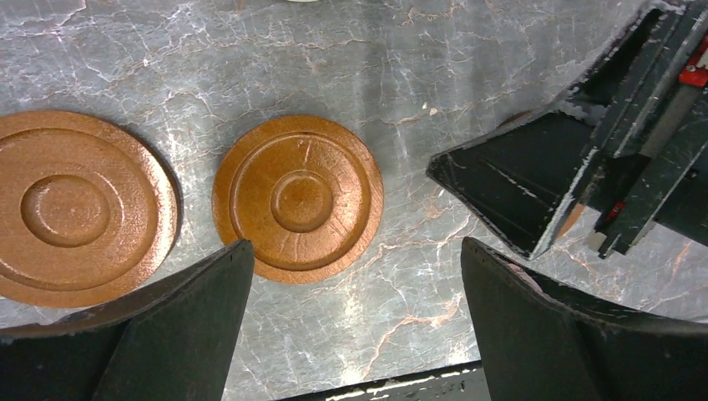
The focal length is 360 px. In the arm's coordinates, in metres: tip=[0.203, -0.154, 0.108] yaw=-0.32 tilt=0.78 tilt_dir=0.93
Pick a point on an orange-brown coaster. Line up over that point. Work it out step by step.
Orange-brown coaster: at (298, 198)
Where the gripper would land: (314, 208)
Gap right in the image ≈ -0.010 m
Gap up in the image ≈ 0.008 m
Image right, in the arm's axes = (cos(yaw), sin(yaw)) = (cos(-0.32), sin(-0.32)) = (0.949, -0.315)
Image up, in the arm's axes = (-sin(yaw), cos(yaw)) = (0.315, 0.949)
Move = gap right × image right + gap up × image up = -0.010 × (0.949, -0.315) + 0.008 × (0.315, 0.949) = (-0.007, 0.011) m
Target = tip + move = (0.203, -0.154) + (-0.007, 0.011) = (0.196, -0.143) m
Distance to move = √((-0.007)² + 0.011²) = 0.013 m
Lined up before the move (within 0.02 m)? 0.013 < 0.02, so yes
